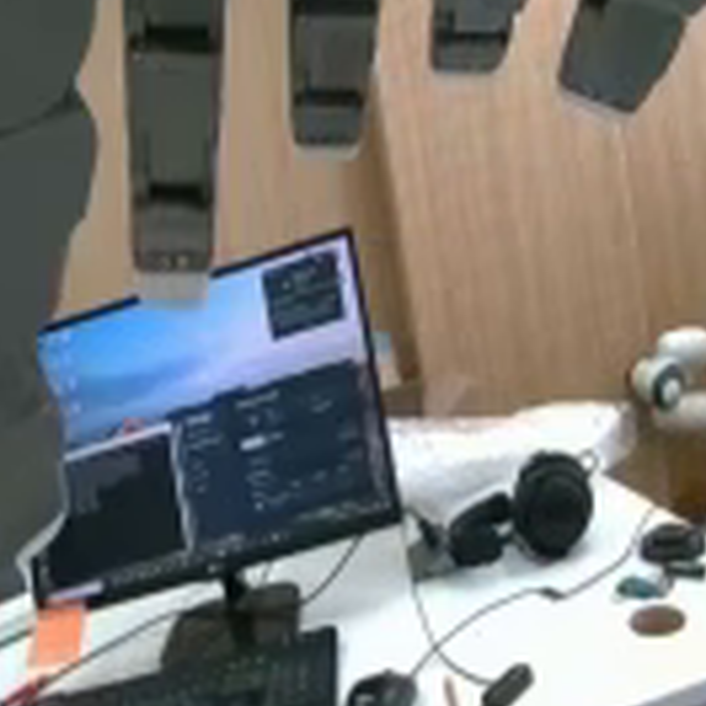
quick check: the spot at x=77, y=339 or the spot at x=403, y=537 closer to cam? It looks like the spot at x=77, y=339 is nearer.
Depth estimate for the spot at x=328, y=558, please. I'd estimate 120.8 cm.
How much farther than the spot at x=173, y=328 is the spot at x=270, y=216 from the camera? Something like 166.7 cm.
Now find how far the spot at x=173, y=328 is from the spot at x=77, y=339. They're about 14.5 cm apart.
